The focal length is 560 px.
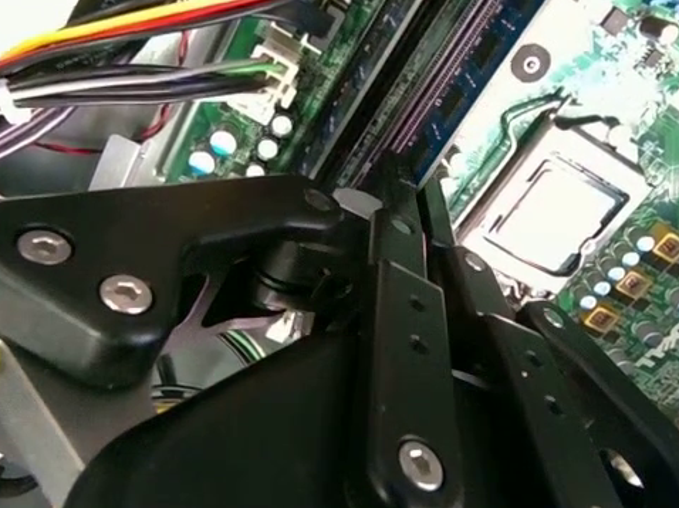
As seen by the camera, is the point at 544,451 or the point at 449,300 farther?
the point at 449,300

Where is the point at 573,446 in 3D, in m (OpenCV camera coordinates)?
(0.032, 0.026, 0.077)

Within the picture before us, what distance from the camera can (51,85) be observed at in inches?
4.47

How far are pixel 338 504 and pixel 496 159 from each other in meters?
0.139

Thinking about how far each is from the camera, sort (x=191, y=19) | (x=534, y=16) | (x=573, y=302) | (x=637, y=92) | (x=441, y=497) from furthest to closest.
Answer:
(x=573, y=302) > (x=637, y=92) > (x=534, y=16) > (x=191, y=19) > (x=441, y=497)

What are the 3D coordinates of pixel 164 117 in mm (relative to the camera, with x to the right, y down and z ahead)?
(-56, -44, 181)

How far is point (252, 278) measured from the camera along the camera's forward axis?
0.110 meters

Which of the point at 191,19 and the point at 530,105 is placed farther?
the point at 530,105

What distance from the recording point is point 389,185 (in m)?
0.141

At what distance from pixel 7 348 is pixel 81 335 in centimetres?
1.1

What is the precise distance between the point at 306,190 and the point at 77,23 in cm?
5.6

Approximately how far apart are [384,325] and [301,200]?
0.125 feet

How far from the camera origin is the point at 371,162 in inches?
6.88

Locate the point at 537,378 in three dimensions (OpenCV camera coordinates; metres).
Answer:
(0.031, 0.020, 0.089)

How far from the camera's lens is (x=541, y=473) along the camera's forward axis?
2.80 inches

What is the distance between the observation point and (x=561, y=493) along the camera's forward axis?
2.68 inches

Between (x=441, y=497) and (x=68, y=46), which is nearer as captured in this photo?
(x=441, y=497)

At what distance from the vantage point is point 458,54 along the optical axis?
15.8 centimetres

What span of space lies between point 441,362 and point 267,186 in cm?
5.0

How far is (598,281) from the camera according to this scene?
0.202 m

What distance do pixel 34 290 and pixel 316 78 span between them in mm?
117

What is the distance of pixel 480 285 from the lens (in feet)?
0.389

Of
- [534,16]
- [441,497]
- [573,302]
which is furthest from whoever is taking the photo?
[573,302]
